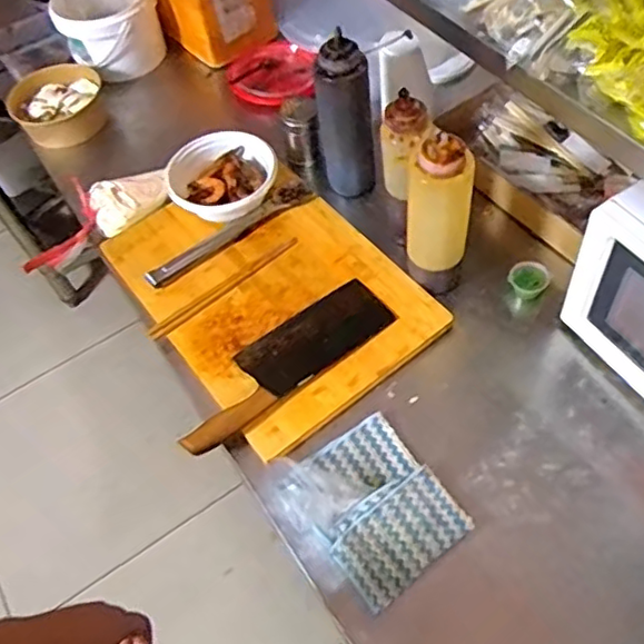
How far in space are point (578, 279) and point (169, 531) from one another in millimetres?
1194

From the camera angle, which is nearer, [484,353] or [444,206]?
[444,206]

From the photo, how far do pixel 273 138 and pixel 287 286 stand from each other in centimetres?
33.6

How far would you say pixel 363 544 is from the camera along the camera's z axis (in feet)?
2.539

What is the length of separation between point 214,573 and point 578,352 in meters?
1.050

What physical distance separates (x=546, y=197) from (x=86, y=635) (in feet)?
2.789

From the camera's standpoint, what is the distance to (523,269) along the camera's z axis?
945 millimetres

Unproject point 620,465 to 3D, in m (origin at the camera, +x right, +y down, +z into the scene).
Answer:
(0.364, 0.176, 0.812)

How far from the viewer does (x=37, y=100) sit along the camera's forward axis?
1.188 metres

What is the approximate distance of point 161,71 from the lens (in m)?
1.339

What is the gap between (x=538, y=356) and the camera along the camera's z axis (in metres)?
0.914

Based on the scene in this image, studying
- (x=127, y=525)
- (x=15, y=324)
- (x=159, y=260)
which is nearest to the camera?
(x=159, y=260)

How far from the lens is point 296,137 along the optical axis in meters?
1.112

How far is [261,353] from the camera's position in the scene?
36.38 inches

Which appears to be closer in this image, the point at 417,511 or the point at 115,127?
the point at 417,511

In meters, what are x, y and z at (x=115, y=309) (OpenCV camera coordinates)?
(-0.568, -0.035, 1.899)

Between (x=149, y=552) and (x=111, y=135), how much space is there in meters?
0.953

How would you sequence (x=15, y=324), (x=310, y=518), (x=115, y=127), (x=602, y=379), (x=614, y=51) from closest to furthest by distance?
(x=614, y=51), (x=310, y=518), (x=602, y=379), (x=115, y=127), (x=15, y=324)

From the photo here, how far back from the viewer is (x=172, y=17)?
4.140 feet

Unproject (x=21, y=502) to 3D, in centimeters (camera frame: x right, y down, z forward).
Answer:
(-73.3, 44.0, 172.0)

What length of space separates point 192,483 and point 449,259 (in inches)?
40.88

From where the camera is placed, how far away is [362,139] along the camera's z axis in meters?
1.007
